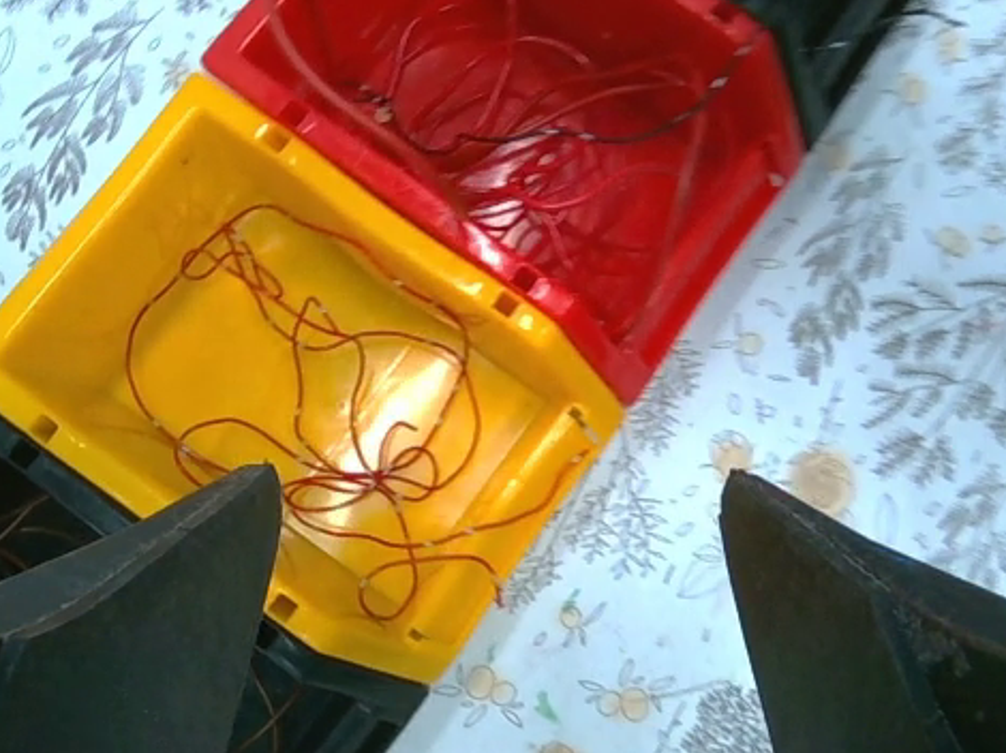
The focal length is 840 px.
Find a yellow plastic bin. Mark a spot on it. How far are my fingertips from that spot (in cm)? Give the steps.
Where the fingertips would meet: pixel (499, 490), depth: about 14.9 cm
Yellow plastic bin: pixel (212, 358), depth: about 32.4 cm
Ahead = object depth - fingertip depth = 32.4 - 14.9 = 17.5 cm
Right of the fingertips: about -11.2 cm
Down from the fingertips: about -3.0 cm
Total distance = sqrt(ahead^2 + right^2 + down^2) = sqrt(17.5^2 + (-11.2)^2 + (-3.0)^2) = 21.0 cm
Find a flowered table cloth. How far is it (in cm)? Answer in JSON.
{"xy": [940, 347], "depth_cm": 35.0}
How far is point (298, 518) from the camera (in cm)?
31.2
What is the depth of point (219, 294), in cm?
32.7
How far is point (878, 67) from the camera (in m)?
0.359
